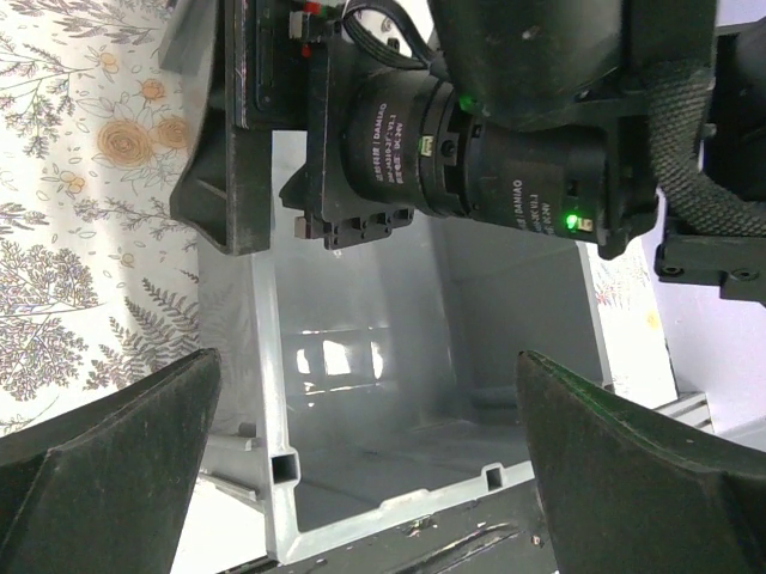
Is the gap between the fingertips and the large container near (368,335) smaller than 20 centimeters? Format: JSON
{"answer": false}
